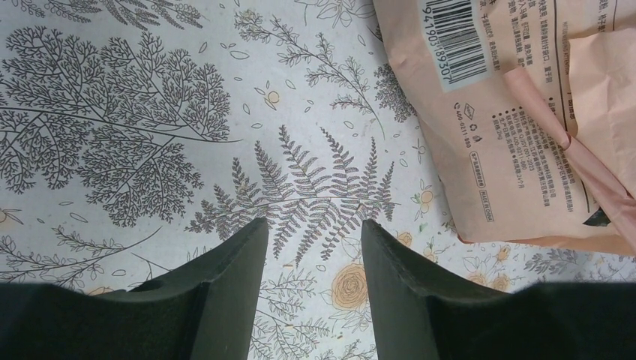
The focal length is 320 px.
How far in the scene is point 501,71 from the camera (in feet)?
0.67

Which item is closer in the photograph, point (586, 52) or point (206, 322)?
point (206, 322)

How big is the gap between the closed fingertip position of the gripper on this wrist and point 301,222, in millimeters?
84

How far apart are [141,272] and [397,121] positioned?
0.20 metres

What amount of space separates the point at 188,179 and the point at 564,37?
0.23 meters

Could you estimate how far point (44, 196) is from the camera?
167 millimetres

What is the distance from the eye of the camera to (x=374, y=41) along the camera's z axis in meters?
0.23

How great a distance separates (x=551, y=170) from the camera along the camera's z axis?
21.1cm

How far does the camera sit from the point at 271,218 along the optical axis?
0.726 feet

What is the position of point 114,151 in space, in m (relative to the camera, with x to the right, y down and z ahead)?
(-0.113, -0.017, 0.176)

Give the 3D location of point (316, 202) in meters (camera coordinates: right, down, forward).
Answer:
(-0.002, 0.013, 0.234)

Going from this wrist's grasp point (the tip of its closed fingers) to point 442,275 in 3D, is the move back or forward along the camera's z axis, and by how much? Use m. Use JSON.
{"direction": "back", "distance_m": 0.067}

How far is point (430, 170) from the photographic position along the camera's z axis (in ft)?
0.90

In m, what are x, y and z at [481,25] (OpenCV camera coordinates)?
(0.092, -0.089, 0.181)

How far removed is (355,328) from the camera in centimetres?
27.0

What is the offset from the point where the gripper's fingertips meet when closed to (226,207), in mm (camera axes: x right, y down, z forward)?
(-58, -3, 58)

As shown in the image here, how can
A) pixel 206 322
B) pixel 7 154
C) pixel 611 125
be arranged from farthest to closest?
pixel 611 125 > pixel 7 154 > pixel 206 322

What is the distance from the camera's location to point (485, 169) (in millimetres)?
223

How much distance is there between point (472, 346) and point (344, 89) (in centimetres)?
20.0

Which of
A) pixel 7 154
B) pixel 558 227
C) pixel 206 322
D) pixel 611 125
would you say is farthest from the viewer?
pixel 558 227

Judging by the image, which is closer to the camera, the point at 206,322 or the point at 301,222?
the point at 206,322

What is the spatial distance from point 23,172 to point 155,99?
0.07 m

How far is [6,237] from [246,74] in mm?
153

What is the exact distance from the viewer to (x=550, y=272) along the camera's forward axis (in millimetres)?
384

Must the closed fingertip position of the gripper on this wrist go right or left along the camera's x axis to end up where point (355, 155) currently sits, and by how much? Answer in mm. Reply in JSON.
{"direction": "right", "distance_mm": 29}

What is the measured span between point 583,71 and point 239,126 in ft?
0.67
